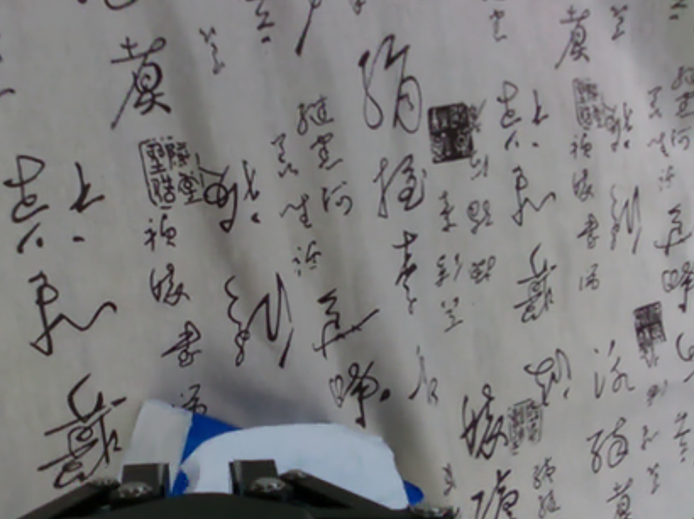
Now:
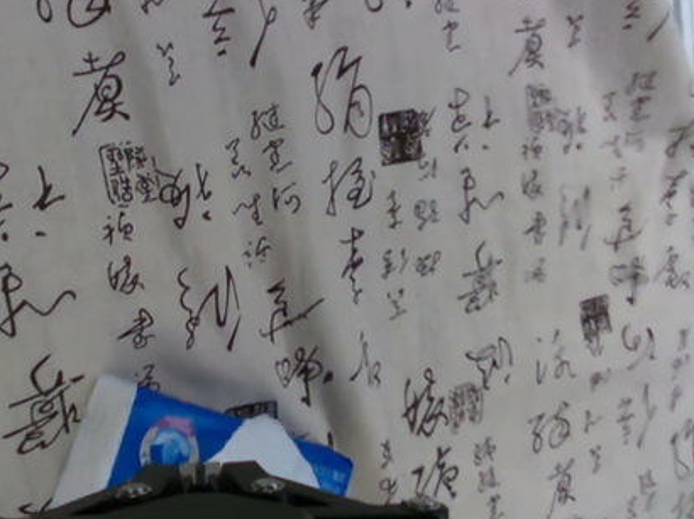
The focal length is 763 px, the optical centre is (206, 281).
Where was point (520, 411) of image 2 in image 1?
[579, 428]
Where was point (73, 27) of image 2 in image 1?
[109, 9]
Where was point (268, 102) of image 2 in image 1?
[315, 94]
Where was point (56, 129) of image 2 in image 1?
[94, 121]
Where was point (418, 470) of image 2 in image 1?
[478, 496]
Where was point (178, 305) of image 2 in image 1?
[226, 317]
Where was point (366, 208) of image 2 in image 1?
[418, 210]
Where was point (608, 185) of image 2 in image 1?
[657, 185]
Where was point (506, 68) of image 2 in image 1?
[553, 60]
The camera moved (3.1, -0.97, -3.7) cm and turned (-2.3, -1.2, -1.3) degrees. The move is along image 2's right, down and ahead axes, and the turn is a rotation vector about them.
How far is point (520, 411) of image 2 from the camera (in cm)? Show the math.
Same point in image 1: (579, 428)
Lens distortion: small
With the camera's turn undone = (579, 428) rotated by (2.3, 1.2, 1.3) degrees = (593, 406)
Shift in x = 593 − 520 = 73 px
Pixels from centre = 593 − 206 = 387 px
Depth = (focal length × move right − pixels from centre × move ahead) / shift = (763 × 3.1 − 387 × (-3.7)) / 73 = (2365.3 − (-1431.9)) / 73 = 3797.2 / 73 = 52.0 cm
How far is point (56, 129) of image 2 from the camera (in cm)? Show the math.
Same point in image 1: (94, 121)
Lens distortion: small
With the camera's turn undone = (94, 121) rotated by (2.3, 1.2, 1.3) degrees = (113, 87)
Shift in x = 113 − 56 = 57 px
Pixels from centre = 113 − 206 = -93 px
Depth = (focal length × move right − pixels from centre × move ahead) / shift = (763 × 3.1 − (-93) × (-3.7)) / 57 = (2365.3 − 344.1) / 57 = 2021.2 / 57 = 35.5 cm
